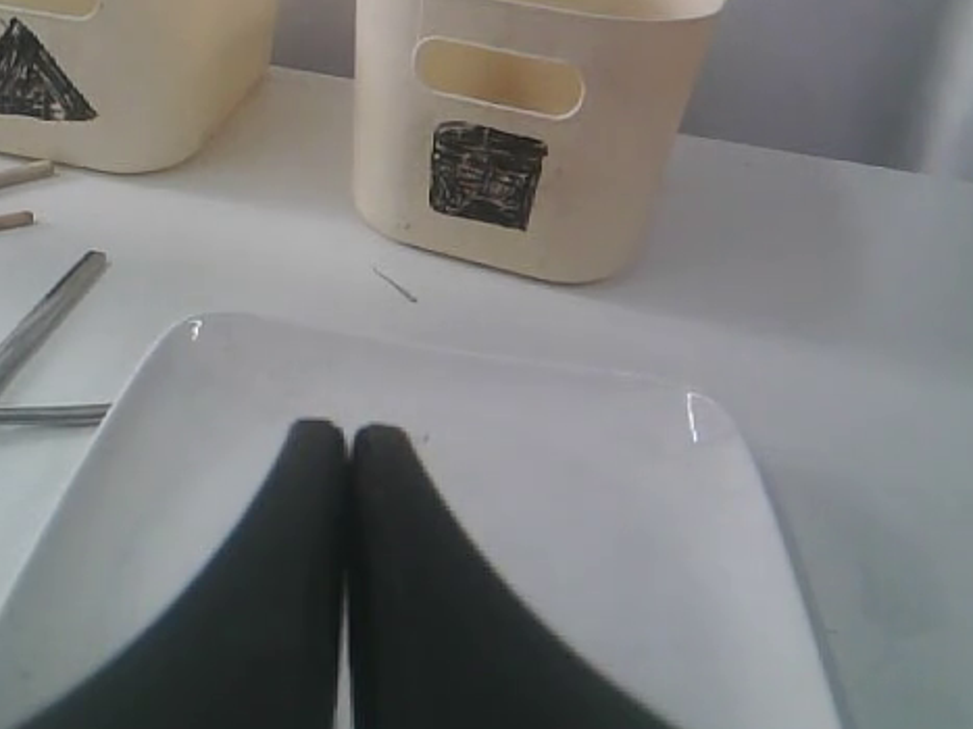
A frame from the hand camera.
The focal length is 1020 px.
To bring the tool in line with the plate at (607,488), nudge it right.
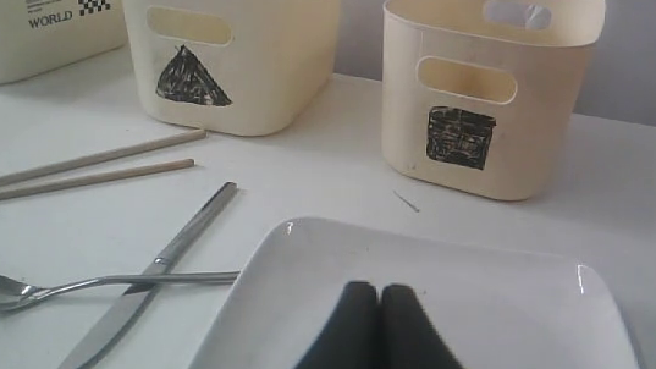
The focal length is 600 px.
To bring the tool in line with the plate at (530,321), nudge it right.
